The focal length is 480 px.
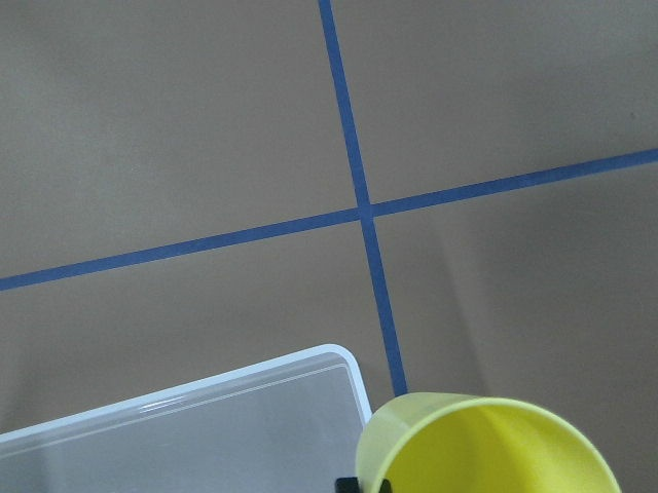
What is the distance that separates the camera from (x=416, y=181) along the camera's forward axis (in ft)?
1.172

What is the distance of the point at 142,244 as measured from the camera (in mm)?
377

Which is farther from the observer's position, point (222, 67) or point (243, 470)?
point (222, 67)

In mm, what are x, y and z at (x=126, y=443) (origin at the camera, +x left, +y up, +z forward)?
(149, -143, 352)

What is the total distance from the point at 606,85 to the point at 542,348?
199 millimetres

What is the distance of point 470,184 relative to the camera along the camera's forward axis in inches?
13.86

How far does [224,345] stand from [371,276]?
0.396 ft

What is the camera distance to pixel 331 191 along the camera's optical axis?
14.35 inches

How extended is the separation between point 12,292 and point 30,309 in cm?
2.2

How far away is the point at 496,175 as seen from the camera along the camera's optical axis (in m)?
0.351

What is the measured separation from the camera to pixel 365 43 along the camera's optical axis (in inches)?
14.95

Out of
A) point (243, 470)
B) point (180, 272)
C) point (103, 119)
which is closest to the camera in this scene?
point (243, 470)

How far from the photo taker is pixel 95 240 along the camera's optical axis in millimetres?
382

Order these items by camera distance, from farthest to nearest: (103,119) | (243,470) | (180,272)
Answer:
(103,119) > (180,272) > (243,470)

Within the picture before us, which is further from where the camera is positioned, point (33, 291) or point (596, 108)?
point (33, 291)

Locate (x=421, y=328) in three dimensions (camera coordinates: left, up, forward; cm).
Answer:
(-6.5, -5.6, 34.0)

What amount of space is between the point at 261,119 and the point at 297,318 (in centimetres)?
16.0

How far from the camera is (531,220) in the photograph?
0.342m

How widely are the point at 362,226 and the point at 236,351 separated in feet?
0.432

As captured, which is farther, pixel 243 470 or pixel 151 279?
pixel 151 279

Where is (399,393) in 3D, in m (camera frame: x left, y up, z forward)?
(-0.049, -0.102, 0.336)

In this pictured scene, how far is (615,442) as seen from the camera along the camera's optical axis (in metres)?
0.313

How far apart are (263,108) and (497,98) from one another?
0.180 meters
